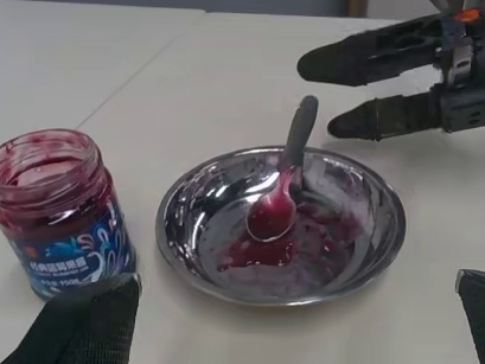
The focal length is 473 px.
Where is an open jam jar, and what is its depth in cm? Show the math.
Location: (61, 212)
Edge pixels: (1, 227), (114, 191)
Span in pixels = sqrt((114 - 1)^2 + (227 - 191)^2) = 119 px
True span ≈ 5.1 cm
Depth = focal length * true span / span in pixels = 473 * 5.1 / 119 = 20.3 cm
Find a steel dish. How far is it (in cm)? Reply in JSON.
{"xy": [295, 280], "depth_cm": 24.8}
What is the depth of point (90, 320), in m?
0.074
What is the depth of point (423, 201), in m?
0.296
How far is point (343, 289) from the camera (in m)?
0.220
